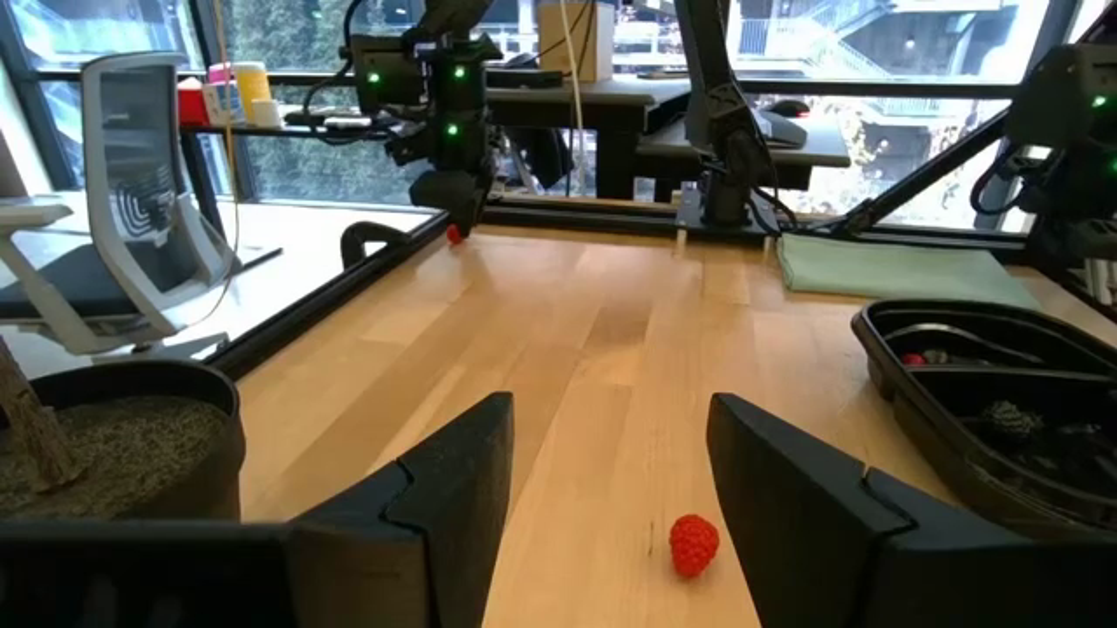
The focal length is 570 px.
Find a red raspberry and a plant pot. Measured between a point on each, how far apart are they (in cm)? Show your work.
Red raspberry: at (697, 541), depth ≈ 28.1 cm
Plant pot: at (110, 443), depth ≈ 23.4 cm
Difference in the image plane ≈ 26.3 cm
Depth difference = 28.1 - 23.4 = 4.7 cm
Total distance = sqrt(difference in the image plane^2 + depth difference^2) = sqrt(26.3^2 + 4.7^2) = 26.7 cm
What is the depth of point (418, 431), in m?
0.385
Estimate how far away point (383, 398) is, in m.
0.422
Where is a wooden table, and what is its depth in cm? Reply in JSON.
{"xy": [576, 332], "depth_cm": 52.5}
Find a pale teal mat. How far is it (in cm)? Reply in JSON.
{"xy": [882, 267], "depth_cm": 64.5}
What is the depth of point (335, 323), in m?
0.534
